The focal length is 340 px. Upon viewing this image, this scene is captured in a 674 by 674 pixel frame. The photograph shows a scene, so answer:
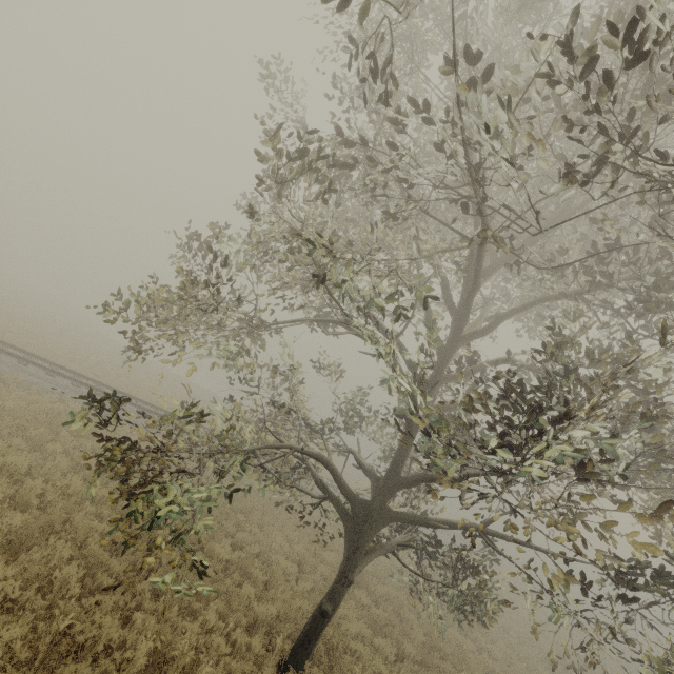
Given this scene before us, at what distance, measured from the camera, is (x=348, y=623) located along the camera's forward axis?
30.7 ft

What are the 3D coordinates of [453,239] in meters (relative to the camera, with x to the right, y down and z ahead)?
(3.39, -2.84, 9.82)

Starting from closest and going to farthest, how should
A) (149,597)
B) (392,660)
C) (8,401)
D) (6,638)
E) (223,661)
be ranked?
(6,638)
(223,661)
(149,597)
(392,660)
(8,401)

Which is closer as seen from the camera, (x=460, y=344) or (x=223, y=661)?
(x=223, y=661)

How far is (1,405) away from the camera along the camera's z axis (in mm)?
11094

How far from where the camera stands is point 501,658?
13336mm

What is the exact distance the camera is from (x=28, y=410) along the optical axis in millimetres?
11984

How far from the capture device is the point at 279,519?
49.5 ft

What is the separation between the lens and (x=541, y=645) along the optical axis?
17.3 metres

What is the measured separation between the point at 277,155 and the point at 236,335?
16.0 ft

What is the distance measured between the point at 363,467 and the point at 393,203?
6.75 m

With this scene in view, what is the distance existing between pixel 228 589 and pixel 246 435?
13.9 ft

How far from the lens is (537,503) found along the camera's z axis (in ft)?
13.6

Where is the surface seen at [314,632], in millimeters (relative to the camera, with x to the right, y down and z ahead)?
(-477, 6225, 7102)

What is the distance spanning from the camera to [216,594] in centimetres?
823

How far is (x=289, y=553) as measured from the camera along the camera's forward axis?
1206 cm

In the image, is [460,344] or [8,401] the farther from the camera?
[8,401]

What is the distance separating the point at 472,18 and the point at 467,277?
548 cm

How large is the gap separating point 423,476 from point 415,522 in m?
1.04

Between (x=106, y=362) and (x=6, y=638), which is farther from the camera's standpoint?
(x=106, y=362)

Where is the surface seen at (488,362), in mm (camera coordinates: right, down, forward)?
(3980, 679, 8875)

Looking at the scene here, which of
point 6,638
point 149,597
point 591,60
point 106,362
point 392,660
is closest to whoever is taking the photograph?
point 591,60
